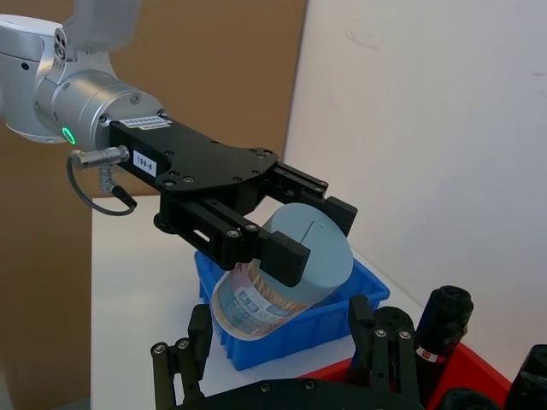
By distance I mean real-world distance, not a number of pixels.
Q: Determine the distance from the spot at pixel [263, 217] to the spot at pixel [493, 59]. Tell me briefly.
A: Around 52.0 cm.
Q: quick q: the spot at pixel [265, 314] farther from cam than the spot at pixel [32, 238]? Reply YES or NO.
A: NO
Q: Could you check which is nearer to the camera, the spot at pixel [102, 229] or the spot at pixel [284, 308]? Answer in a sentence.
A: The spot at pixel [284, 308] sits closer.
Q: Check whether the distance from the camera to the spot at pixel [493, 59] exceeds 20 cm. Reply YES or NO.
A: YES
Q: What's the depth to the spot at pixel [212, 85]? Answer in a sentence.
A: That's 77.7 cm.
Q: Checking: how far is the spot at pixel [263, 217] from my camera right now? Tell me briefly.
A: Looks like 79.1 cm.
